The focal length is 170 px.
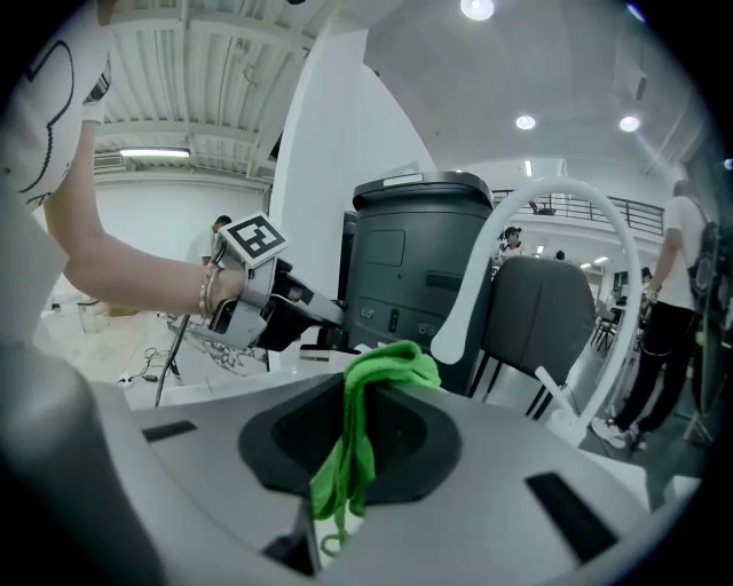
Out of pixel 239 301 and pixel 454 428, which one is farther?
pixel 239 301

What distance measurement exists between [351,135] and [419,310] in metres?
0.74

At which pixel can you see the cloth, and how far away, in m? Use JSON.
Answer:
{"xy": [356, 412], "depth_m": 0.091}

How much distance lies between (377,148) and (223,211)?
2.95m

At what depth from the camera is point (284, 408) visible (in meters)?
0.06

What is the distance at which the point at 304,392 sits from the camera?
76mm

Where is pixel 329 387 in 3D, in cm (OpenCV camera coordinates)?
(-1.5, 5.1, 8.5)

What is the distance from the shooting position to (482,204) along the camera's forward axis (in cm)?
41.9

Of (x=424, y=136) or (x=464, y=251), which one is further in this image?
(x=424, y=136)

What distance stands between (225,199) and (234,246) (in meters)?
3.84

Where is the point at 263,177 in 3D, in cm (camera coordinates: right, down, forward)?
(-184.9, -225.7, 279.6)

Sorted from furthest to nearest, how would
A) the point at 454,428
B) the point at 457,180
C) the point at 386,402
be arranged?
1. the point at 457,180
2. the point at 386,402
3. the point at 454,428

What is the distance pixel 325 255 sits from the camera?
623mm

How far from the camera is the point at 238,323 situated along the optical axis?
15.9 cm

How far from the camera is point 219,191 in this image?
2.49m

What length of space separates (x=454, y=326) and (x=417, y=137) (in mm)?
3256

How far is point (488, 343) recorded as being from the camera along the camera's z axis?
0.60 m

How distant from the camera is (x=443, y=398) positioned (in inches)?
2.59
